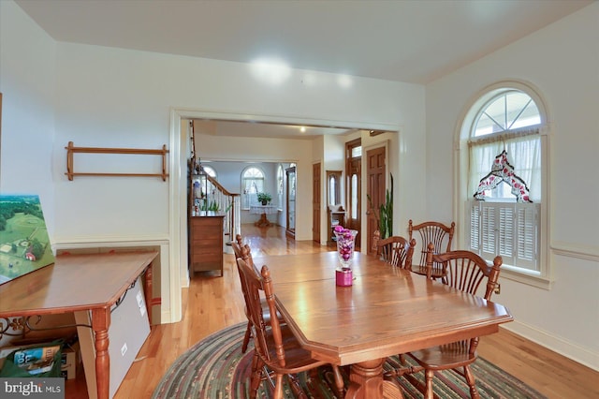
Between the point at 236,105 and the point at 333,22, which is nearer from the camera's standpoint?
the point at 333,22

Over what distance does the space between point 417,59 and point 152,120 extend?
2.79 metres

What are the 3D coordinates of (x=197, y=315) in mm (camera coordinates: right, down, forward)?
(-1081, 1230, 3131)

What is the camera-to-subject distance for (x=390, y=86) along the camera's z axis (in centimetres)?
370

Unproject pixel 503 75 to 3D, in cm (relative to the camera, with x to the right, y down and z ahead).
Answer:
(198, -121, 286)

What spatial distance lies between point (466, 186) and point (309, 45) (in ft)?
7.53

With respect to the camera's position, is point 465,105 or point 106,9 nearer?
point 106,9

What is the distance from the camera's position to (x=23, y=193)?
223cm

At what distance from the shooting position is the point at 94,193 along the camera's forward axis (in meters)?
2.77

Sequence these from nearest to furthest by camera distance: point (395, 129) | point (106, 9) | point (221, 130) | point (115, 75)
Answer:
1. point (106, 9)
2. point (115, 75)
3. point (395, 129)
4. point (221, 130)

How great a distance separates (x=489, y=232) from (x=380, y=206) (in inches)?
65.6

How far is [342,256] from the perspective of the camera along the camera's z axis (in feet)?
5.51

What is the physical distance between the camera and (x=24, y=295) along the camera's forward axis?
62.6 inches

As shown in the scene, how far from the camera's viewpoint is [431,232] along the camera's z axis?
365 cm

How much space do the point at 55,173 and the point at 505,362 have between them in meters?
4.09

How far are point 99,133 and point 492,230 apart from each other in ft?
13.1

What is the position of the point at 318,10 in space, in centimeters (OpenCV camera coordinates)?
(15, -144, 224)

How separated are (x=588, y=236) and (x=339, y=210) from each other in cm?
512

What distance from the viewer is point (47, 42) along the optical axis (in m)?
2.55

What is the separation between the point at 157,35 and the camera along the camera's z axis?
2588mm

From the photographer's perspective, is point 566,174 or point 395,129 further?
point 395,129

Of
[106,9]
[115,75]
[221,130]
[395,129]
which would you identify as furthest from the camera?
[221,130]

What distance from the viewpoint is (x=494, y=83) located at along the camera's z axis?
9.64 feet
